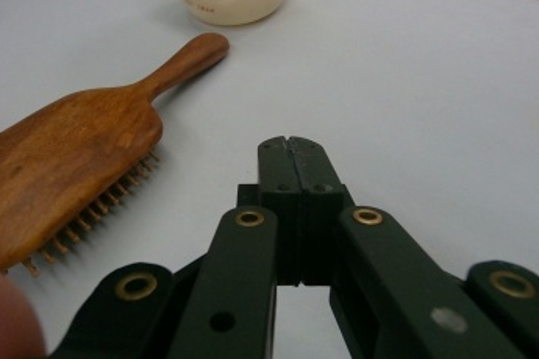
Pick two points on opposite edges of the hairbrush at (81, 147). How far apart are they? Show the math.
Physical size ≈ 7.4 cm
Opposite edges: (56, 102), (114, 203)
Size in pixels = sqrt((114 - 56)^2 + (203 - 102)^2) = 116 px
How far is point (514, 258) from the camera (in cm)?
17.1
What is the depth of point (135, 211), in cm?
20.7
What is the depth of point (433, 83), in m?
0.253
